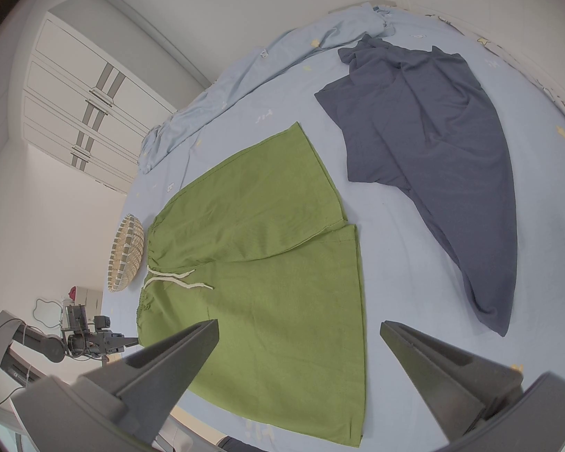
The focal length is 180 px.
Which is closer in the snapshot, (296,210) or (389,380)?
(389,380)

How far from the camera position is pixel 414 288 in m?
0.151

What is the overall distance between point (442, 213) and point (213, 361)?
1.255ft

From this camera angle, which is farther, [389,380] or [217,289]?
[217,289]

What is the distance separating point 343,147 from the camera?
0.266 meters

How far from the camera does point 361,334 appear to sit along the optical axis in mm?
162

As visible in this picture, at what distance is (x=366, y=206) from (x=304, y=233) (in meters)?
0.088

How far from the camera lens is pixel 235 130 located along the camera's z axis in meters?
0.474

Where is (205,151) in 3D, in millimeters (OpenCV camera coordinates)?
(-241, -233, 522)

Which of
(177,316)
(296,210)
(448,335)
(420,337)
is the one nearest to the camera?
(420,337)

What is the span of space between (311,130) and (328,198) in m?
0.163

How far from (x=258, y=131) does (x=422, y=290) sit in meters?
0.443

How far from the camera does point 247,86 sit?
1.777 ft

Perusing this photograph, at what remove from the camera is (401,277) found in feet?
0.533

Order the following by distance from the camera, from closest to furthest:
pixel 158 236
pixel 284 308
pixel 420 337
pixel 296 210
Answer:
pixel 420 337 < pixel 284 308 < pixel 296 210 < pixel 158 236

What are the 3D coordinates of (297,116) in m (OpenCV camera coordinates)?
(0.029, -0.238, 0.356)

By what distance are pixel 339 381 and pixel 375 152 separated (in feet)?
0.966

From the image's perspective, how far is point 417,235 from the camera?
16.7 centimetres

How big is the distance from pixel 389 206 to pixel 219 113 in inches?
26.69

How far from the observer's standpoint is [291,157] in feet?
1.017

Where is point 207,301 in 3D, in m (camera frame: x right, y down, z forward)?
(-0.136, 0.133, 0.292)

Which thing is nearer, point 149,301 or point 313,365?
point 313,365

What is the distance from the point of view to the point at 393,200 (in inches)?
7.73
